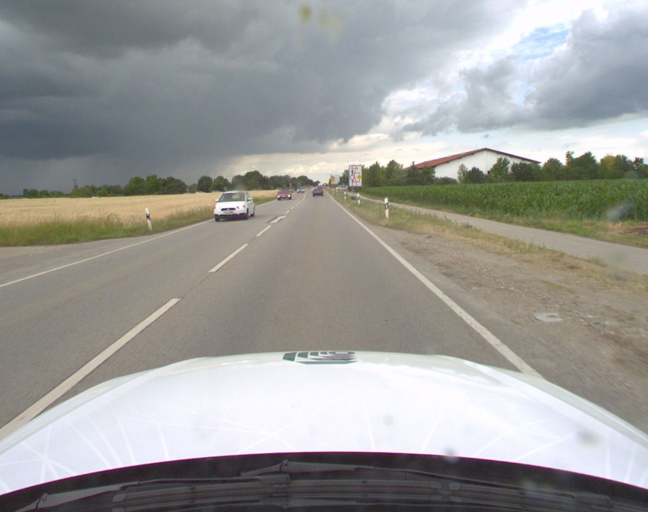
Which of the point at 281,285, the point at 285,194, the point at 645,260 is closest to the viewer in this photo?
the point at 281,285

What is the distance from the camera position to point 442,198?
33.3m

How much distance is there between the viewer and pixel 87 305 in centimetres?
622

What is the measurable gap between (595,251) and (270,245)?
7.80 meters

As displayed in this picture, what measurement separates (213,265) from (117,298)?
2.49m

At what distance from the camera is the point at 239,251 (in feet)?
35.5

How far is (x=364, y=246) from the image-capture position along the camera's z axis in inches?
453

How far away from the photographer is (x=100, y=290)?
277 inches

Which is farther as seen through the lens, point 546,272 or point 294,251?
point 294,251

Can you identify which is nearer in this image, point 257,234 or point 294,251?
point 294,251

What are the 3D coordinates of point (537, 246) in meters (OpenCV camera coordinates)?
(4.97, -0.27, 10.55)

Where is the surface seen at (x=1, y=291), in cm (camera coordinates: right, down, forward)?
(-541, 58, 742)

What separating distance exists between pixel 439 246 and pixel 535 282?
412 centimetres

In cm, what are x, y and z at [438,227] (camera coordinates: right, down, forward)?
(359, -94, 1406)

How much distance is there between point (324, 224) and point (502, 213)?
29.7 feet

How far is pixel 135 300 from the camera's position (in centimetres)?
629

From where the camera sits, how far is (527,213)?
790 inches

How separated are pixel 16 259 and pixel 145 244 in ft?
10.6

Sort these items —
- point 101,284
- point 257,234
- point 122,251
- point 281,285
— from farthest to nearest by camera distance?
1. point 257,234
2. point 122,251
3. point 101,284
4. point 281,285

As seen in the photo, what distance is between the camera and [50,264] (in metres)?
10.3

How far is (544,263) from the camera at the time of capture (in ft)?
26.7

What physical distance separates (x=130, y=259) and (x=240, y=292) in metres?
4.98

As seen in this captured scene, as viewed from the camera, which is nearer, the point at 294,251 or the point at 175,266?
the point at 175,266
